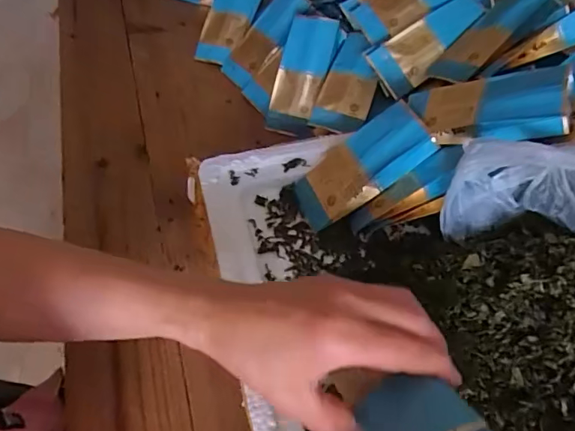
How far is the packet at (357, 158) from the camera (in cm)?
41.8
